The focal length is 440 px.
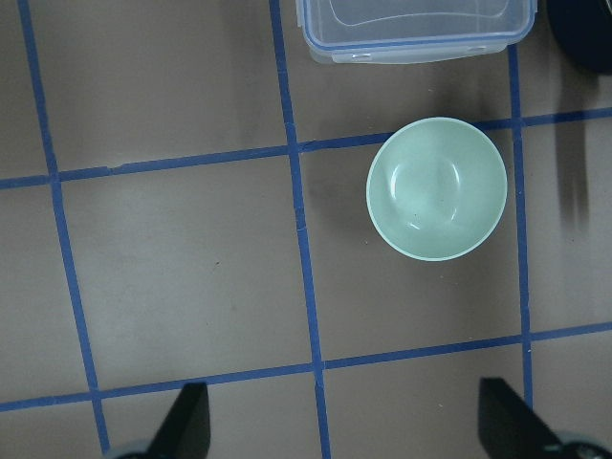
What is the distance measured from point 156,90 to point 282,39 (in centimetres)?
13.7

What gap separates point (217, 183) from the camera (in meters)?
0.46

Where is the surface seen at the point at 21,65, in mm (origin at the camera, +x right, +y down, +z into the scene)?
(-285, -164, 440)

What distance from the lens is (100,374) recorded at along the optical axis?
487 mm

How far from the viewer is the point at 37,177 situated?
455mm

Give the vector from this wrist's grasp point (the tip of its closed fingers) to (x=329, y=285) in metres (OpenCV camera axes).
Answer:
(0.012, 0.003, 0.324)

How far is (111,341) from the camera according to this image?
482mm

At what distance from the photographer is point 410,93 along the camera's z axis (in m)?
0.46

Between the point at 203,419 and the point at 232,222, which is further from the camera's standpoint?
the point at 232,222

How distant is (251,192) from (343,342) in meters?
0.19

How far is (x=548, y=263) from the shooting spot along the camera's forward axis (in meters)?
0.49

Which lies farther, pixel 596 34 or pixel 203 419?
pixel 596 34

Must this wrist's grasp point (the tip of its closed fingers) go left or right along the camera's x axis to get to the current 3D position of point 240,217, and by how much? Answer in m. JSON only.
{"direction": "left", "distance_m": 0.083}

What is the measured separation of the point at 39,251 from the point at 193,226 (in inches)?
6.43

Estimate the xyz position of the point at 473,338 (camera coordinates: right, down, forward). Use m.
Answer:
(0.187, 0.123, 0.501)

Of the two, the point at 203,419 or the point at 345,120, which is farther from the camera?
the point at 345,120

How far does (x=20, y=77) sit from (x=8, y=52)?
2.7 centimetres

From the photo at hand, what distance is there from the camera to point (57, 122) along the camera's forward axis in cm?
44.9

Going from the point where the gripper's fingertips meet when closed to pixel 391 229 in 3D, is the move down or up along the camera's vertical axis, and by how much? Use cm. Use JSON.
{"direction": "up", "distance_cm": 5.8}

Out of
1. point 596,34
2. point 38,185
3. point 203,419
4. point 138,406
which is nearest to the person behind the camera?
point 203,419

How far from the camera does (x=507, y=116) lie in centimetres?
46.8

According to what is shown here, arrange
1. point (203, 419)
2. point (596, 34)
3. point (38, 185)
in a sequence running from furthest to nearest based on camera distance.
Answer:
point (38, 185)
point (596, 34)
point (203, 419)

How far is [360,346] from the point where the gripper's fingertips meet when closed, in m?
0.35

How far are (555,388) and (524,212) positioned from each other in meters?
0.21

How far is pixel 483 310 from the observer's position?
0.50 m

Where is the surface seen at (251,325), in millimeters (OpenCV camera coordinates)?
(-61, 105, 486)

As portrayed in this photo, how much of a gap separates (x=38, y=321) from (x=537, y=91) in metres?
0.58
